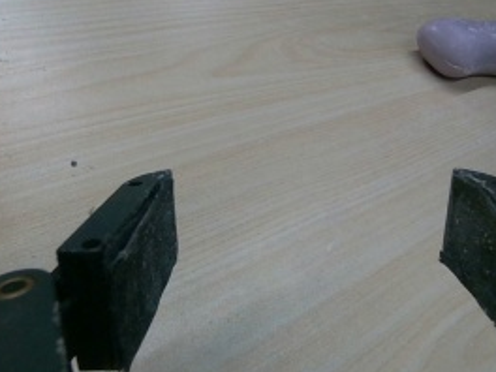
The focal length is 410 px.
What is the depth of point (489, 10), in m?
0.427
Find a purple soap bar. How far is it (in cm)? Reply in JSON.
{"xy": [468, 47], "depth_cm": 28.0}
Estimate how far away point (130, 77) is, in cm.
20.9
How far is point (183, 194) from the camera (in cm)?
16.7
